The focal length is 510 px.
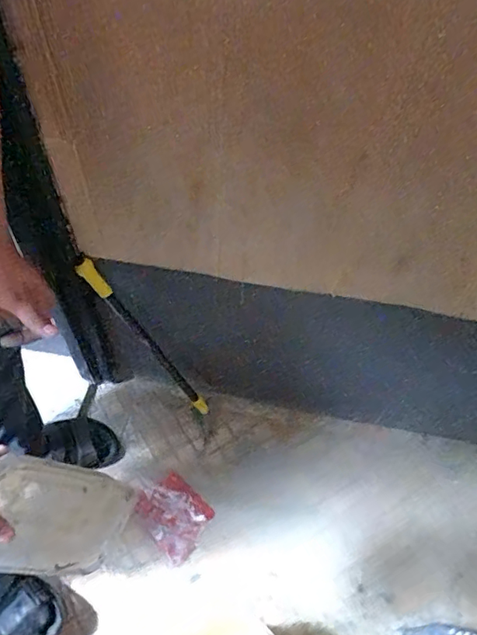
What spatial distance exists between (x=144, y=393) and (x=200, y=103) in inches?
33.12

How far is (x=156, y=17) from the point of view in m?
0.535

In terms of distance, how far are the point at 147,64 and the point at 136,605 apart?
101.1 cm

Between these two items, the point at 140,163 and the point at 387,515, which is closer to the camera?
the point at 140,163

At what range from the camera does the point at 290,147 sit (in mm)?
624

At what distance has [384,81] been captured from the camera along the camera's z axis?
1.536 feet

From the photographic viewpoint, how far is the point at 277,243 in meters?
0.796

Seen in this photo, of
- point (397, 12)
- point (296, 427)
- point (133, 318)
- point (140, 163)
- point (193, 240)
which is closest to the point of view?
point (397, 12)

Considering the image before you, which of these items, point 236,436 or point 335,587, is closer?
point 335,587

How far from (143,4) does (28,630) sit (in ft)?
3.387

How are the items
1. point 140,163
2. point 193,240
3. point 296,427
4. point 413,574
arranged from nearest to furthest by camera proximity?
1. point 140,163
2. point 193,240
3. point 413,574
4. point 296,427

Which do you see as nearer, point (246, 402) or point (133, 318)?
point (133, 318)

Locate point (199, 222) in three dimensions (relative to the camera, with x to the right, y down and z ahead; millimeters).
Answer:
(-60, -145, 769)

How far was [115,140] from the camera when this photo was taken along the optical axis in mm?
670

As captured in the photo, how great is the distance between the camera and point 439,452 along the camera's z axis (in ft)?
4.268

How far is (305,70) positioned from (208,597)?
3.306 ft

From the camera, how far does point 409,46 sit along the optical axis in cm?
41.7

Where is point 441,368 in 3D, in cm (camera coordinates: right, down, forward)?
(41.3, 10.3, 102.8)

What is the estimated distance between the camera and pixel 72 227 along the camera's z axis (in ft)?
2.675

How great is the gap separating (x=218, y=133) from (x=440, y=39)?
12.06 inches

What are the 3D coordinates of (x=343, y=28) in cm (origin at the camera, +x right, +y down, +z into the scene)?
(9.5, -26.1, 45.7)

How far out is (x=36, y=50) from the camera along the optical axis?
0.582 meters

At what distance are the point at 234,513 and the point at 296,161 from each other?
83.2 centimetres
